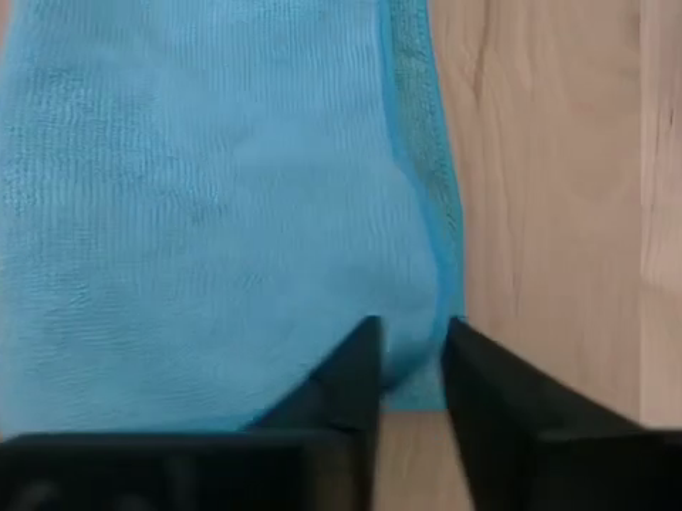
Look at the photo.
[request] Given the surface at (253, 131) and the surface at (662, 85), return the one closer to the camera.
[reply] The surface at (253, 131)
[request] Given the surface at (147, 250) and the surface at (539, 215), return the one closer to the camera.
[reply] The surface at (147, 250)
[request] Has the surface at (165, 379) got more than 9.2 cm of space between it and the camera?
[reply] Yes
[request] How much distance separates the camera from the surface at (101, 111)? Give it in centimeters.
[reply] Approx. 14.0 cm
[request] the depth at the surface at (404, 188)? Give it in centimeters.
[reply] Approx. 13.6 cm
